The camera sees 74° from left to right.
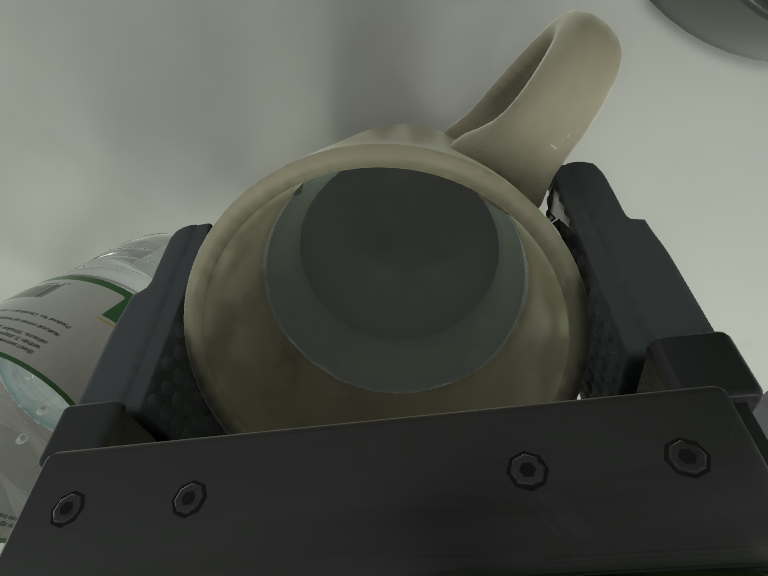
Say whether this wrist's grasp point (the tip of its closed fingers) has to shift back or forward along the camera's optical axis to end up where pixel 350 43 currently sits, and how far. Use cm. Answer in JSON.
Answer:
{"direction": "forward", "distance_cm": 6.3}

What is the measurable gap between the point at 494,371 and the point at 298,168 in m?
0.08

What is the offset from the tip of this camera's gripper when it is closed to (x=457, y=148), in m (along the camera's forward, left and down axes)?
(-0.031, -0.014, -0.019)

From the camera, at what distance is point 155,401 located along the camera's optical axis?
0.09 m

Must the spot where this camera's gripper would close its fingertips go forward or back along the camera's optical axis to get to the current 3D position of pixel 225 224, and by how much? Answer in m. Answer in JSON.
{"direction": "back", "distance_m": 0.040}

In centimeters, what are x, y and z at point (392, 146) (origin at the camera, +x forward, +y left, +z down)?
(8.6, -0.1, -2.4)

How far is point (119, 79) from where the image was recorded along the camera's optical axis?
0.674 feet

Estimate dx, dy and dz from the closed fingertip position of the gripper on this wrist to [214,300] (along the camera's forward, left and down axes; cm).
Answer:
(-2.6, 3.6, 1.1)

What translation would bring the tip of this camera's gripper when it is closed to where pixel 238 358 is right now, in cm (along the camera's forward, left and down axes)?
(-1.4, 3.5, 2.5)

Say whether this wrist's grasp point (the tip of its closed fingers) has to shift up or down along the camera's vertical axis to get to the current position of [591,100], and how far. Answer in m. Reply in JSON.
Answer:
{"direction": "up", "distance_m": 0.025}

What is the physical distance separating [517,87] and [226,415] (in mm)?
110

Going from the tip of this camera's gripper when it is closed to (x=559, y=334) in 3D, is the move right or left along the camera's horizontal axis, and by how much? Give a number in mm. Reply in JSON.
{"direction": "right", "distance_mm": 35}

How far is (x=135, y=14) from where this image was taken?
19.6 cm

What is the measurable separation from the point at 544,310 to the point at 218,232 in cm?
7.2

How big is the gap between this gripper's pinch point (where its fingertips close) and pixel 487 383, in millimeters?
43

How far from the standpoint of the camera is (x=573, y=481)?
0.190ft

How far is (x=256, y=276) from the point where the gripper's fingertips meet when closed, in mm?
35

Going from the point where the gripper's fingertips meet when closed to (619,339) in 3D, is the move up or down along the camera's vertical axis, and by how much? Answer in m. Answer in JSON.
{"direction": "down", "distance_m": 0.017}

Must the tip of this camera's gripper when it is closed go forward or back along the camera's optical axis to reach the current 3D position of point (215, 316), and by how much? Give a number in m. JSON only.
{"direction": "back", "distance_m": 0.024}

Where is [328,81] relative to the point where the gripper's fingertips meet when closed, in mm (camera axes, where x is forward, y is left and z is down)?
(69, 23, -73)
